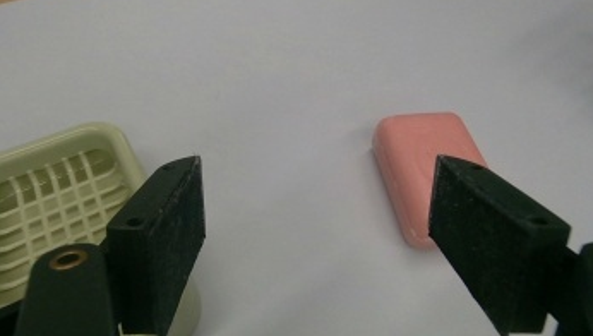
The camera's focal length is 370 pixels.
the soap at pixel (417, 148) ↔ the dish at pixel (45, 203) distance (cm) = 20.0
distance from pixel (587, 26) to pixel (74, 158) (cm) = 43.0
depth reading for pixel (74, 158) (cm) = 19.8
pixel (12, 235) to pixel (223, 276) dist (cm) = 10.5
